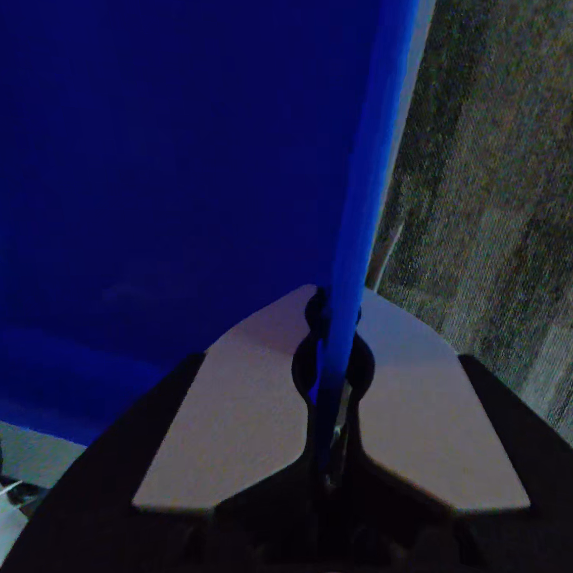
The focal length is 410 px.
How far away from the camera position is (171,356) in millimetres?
228

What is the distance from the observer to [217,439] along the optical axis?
74 millimetres

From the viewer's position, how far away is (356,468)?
0.067 m

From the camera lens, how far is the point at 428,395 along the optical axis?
79 millimetres

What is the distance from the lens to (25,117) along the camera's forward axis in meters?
0.216

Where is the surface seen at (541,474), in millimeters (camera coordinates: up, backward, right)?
(-32, -61, 43)

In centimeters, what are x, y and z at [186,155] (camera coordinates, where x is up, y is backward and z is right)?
(5.8, -19.9, -4.3)

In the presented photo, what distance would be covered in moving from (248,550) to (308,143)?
15.7 centimetres

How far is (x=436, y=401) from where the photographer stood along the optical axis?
0.252 feet

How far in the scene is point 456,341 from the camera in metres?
1.030

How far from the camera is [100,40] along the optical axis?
0.196 meters

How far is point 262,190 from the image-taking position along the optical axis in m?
0.191

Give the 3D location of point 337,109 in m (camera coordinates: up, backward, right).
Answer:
(0.070, -0.170, 0.022)

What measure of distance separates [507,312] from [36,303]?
1.017m
